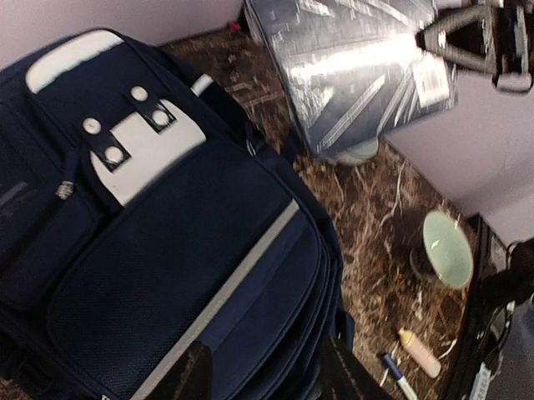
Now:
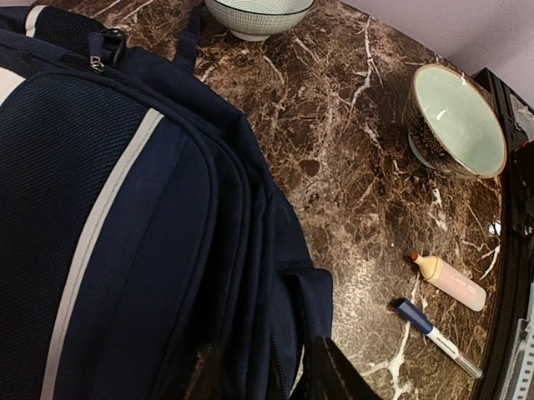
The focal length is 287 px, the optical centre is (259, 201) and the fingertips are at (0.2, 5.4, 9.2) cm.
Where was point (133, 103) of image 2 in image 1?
[281, 191]
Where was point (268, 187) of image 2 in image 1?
[339, 262]
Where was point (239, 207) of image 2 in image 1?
[325, 267]
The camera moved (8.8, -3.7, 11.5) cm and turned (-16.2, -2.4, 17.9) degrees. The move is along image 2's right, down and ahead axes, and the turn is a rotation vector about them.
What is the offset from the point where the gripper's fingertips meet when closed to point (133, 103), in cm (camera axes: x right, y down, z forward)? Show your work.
In image 1: (281, 191)
Lens distortion: too large to triangulate
Depth by eye: about 14.5 cm
Right of the camera: about -7.1 cm
Down from the camera: about -5.5 cm
Offset = (right, down, depth) - fingertips = (-7.1, -5.5, 14.5) - (0.2, 5.4, 9.2) = (-7.3, -10.9, 5.3) cm
Between the fingers? no
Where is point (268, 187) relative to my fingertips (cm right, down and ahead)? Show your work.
In image 1: (339, 262)
Lens distortion: small
Without the rotation = (339, 262) rotated by (16.2, 2.4, -17.9) degrees = (354, 152)
Shift in x = 354 - 268 = 86 px
Pixels from centre = 354 - 259 = 95 px
Depth = (focal length * move right - pixels from centre * move ahead) / shift = (287 * 8.8 - 95 * 11.5) / 86 = (2525.6 - 1092.5) / 86 = 1433.1 / 86 = 16.7 cm
Right of the camera = (x - centre x) * depth / focal length = (268 - 259) * 16.7 / 287 = 0.5 cm
Down from the camera = (y - centre y) * depth / focal length = (187 - 201) * 16.7 / 287 = -0.8 cm
Offset = (right, down, depth) - fingertips = (0.5, -0.8, 16.7) - (0.2, 5.4, 9.2) = (0.3, -6.2, 7.5) cm
Between the fingers? no
